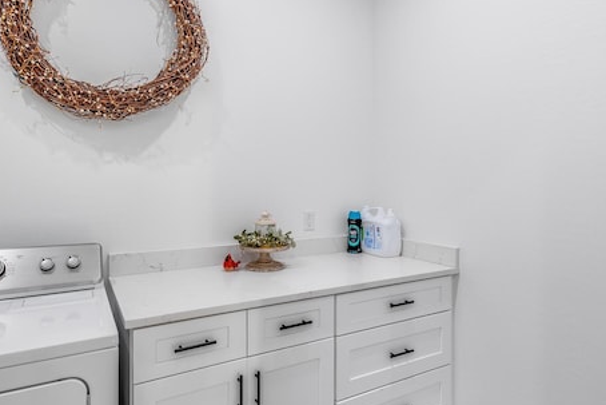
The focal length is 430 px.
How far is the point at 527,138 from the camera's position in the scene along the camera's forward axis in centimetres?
172

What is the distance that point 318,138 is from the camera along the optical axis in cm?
225

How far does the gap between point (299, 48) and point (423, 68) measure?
0.63 metres

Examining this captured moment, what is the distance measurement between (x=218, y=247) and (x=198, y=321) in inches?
24.2

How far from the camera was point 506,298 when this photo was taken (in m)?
1.83

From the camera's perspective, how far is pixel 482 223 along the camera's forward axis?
1905 millimetres

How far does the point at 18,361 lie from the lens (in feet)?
3.24

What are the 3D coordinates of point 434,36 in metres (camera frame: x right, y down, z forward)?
(0.63, -0.80, 2.07)

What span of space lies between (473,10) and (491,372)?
1.57m

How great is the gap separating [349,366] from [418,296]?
0.45 m

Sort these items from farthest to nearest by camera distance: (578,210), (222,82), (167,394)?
1. (222,82)
2. (578,210)
3. (167,394)

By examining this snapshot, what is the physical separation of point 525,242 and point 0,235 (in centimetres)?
200

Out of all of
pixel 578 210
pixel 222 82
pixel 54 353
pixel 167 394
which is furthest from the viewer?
pixel 222 82

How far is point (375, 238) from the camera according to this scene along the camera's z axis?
2230mm

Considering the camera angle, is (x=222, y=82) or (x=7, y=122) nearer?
(x=7, y=122)

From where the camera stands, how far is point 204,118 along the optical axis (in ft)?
6.23

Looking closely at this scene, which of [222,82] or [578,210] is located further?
[222,82]

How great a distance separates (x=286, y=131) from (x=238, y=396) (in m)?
1.23

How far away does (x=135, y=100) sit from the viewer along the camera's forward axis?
1.67m

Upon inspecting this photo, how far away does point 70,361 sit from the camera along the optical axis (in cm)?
106

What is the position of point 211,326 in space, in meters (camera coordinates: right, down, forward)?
(-0.30, 0.40, 1.38)

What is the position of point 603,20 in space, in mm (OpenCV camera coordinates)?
(1016, -618, 1485)

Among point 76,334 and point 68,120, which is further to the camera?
point 68,120
